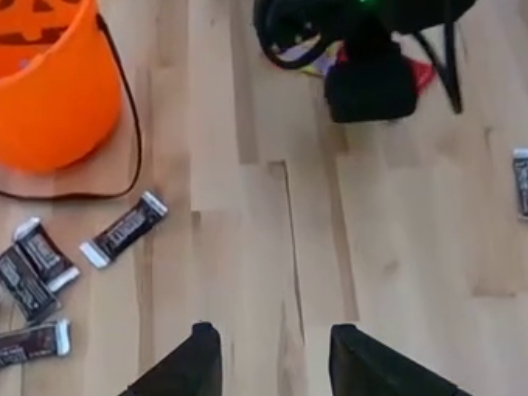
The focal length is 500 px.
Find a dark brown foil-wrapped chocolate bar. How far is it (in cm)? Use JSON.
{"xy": [149, 211], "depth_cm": 44.6}
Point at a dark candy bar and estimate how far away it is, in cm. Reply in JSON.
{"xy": [11, 269], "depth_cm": 43.6}
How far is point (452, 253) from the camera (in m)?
0.404
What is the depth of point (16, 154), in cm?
43.9
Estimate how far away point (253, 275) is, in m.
0.418
